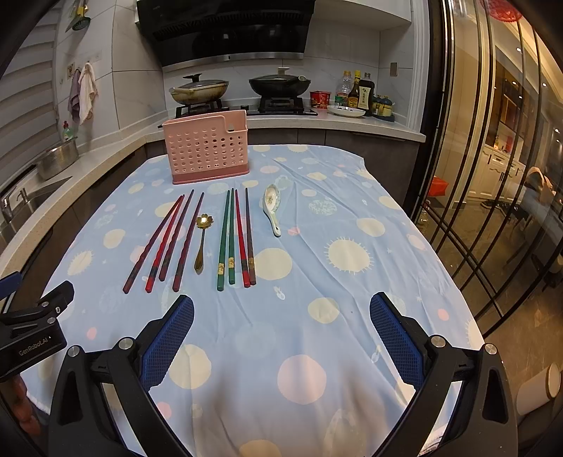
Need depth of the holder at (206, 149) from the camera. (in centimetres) 42.3 cm.
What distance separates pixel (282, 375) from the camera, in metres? 0.169 m.
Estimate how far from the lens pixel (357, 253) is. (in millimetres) 295 mm.
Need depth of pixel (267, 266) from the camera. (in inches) 10.8 in.
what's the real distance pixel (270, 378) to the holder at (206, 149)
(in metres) 0.435 m.
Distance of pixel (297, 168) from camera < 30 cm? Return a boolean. False
